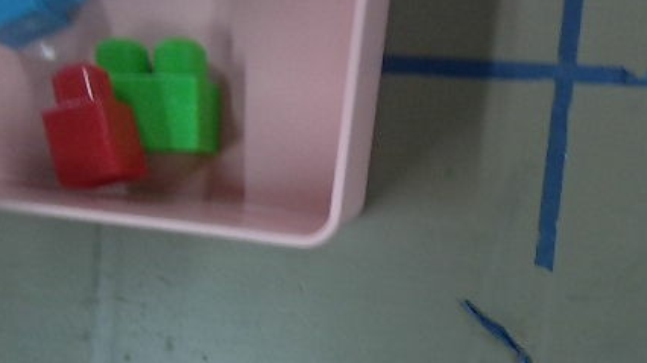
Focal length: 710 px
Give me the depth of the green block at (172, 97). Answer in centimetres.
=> 35.6
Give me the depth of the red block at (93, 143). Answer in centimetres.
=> 33.5
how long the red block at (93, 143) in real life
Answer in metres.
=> 0.060
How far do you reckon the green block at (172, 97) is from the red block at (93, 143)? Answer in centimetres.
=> 4.6
